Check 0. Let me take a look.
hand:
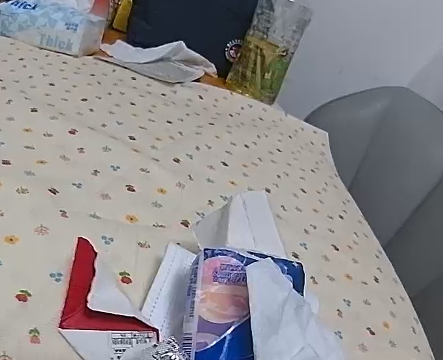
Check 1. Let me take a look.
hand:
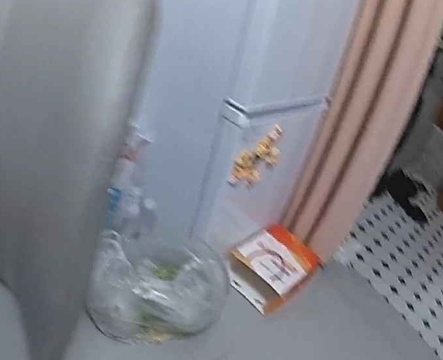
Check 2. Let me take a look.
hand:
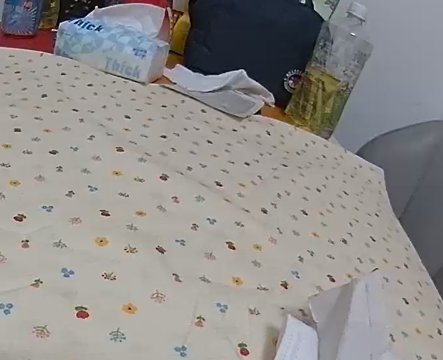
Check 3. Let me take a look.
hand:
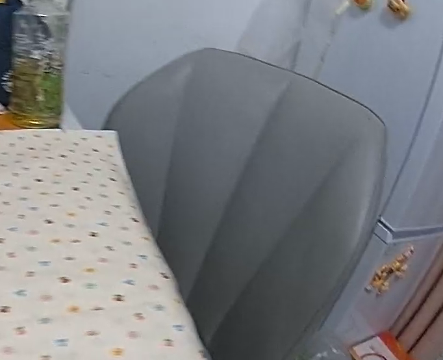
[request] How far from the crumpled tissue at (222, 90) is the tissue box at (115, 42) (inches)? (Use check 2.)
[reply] 7.6 in
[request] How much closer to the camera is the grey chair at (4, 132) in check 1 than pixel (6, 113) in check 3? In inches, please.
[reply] 7.1 in
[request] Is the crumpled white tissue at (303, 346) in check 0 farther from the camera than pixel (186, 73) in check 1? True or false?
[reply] false
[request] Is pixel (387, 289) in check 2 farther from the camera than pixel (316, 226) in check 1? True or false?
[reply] false
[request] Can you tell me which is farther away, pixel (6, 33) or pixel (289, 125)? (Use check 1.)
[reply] pixel (289, 125)
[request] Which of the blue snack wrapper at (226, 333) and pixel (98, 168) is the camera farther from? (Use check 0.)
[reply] pixel (98, 168)
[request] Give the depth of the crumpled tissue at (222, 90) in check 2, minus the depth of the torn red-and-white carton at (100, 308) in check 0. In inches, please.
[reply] 17.9 in
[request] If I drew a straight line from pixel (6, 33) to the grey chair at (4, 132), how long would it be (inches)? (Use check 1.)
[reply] 5.0 in
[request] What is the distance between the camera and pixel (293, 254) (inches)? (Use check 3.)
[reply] 20.9 in
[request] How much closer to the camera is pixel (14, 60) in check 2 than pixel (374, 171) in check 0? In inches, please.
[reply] 9.3 in
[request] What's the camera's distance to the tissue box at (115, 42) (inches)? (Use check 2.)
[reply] 19.0 in
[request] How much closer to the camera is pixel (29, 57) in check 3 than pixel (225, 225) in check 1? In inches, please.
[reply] 22.4 in
